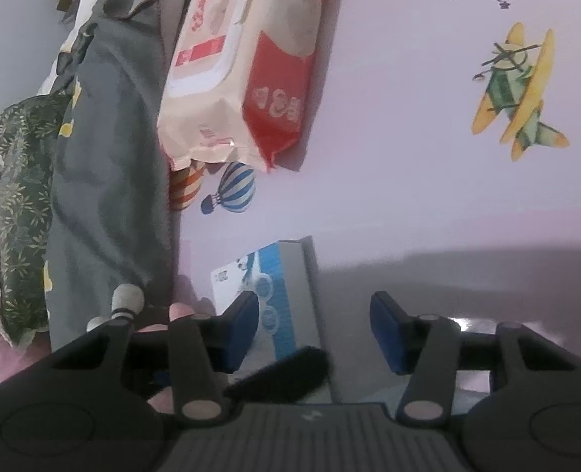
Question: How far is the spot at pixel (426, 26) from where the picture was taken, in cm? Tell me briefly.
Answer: The spot at pixel (426, 26) lies at roughly 16.0 cm from the camera.

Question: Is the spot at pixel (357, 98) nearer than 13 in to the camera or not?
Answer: Yes.

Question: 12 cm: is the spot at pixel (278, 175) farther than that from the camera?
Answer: Yes.

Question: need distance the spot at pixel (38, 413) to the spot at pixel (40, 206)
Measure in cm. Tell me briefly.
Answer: Straight-line distance, the spot at pixel (38, 413) to the spot at pixel (40, 206): 48.8 cm.

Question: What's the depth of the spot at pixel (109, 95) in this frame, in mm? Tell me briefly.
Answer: Relative to the camera, the spot at pixel (109, 95) sits at a depth of 292 mm.

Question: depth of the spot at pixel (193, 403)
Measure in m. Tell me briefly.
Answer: The spot at pixel (193, 403) lies at roughly 0.061 m from the camera.

